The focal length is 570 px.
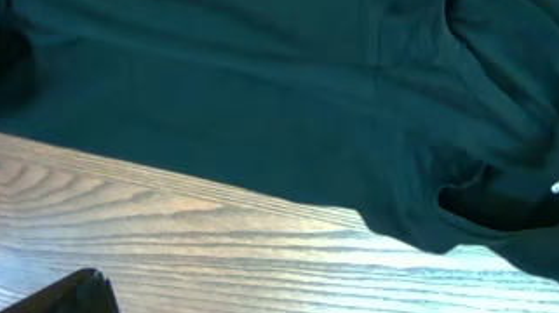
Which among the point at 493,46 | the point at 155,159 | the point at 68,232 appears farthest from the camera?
the point at 68,232

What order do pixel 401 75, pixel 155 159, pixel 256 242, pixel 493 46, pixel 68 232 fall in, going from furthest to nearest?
pixel 68 232 → pixel 155 159 → pixel 256 242 → pixel 401 75 → pixel 493 46

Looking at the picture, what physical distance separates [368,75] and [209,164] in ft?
0.50

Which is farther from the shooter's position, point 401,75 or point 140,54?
point 140,54

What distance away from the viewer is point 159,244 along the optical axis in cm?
50.5

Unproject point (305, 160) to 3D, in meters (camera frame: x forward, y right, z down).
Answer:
(0.419, 0.021, 0.003)

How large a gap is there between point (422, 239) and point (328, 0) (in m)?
0.18

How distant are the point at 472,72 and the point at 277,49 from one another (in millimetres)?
146

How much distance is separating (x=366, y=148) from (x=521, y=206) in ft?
0.36

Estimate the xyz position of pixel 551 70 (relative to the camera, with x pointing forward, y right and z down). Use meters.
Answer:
(0.321, 0.166, -0.052)

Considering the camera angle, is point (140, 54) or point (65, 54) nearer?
point (140, 54)

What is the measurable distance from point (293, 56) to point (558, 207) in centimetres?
20.9

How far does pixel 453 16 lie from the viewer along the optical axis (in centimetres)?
35.3

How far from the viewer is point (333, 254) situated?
42.9 cm

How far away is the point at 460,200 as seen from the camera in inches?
14.07

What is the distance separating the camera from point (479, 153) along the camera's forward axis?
346 millimetres

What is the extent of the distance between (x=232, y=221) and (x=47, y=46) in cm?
22.9

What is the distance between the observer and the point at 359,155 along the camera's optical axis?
395 mm

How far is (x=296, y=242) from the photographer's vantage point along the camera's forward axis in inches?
17.42

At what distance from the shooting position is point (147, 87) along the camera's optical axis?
1.596 feet

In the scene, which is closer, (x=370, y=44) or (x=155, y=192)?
(x=370, y=44)

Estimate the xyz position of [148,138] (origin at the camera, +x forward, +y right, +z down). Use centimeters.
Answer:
(49.4, -10.5, -1.7)

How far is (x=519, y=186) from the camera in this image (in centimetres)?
33.8
